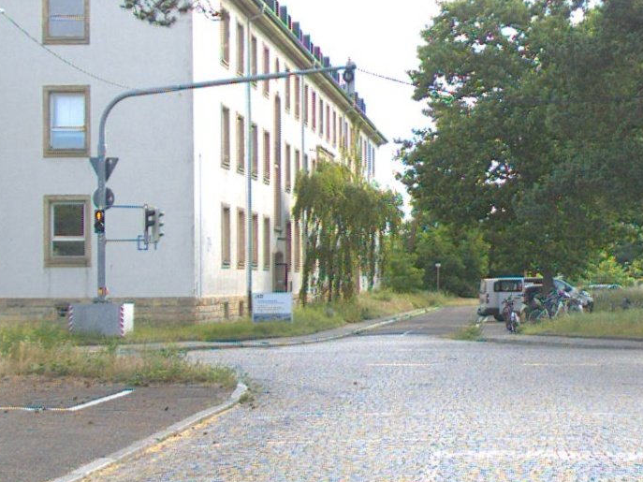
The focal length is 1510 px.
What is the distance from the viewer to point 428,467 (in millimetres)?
12727

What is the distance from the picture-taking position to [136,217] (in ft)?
168

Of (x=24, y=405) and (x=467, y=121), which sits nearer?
(x=24, y=405)

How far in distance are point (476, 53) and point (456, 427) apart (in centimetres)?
4334

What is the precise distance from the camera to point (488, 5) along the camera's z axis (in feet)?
193

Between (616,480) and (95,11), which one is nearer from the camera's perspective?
(616,480)

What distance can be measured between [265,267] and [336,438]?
48683 millimetres

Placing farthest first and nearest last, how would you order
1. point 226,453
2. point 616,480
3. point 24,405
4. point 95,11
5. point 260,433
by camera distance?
point 95,11
point 24,405
point 260,433
point 226,453
point 616,480

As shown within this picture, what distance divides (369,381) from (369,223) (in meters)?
44.9

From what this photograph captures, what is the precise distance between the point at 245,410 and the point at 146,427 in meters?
3.01

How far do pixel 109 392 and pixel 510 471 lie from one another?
393 inches

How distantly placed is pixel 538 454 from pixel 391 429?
297 cm

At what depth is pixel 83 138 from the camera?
2037 inches

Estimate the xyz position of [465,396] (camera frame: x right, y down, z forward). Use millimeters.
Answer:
(1970, 2025, 20650)

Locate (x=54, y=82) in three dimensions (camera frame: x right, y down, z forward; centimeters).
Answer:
(-869, -497, 5183)

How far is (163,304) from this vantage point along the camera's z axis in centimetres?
5113

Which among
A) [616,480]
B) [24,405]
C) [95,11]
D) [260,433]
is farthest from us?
[95,11]

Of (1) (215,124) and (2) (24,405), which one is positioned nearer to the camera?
(2) (24,405)

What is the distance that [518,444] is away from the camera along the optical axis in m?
14.5

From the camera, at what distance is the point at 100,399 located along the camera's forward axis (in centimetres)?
2048

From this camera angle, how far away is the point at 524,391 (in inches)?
835

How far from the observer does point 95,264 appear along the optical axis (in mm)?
51498

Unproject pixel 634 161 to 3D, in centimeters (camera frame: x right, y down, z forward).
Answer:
(875, -215, 4191)
